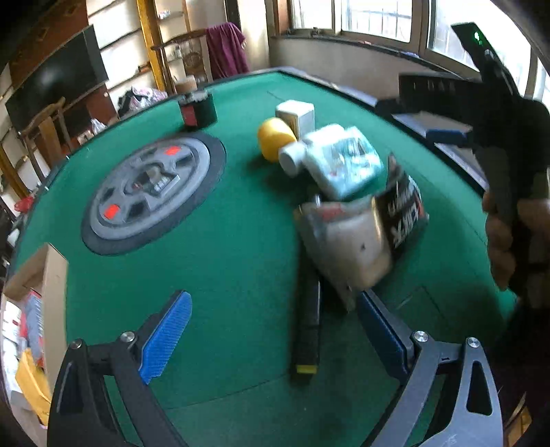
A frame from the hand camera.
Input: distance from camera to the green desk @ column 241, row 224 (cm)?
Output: approx. 17.9cm
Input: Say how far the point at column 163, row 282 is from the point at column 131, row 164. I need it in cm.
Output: approx. 22.7cm
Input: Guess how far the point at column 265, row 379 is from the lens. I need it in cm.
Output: approx. 10.7cm
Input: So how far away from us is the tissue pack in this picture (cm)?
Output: approx. 17.3cm
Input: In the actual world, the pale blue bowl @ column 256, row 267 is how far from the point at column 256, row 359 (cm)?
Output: not found
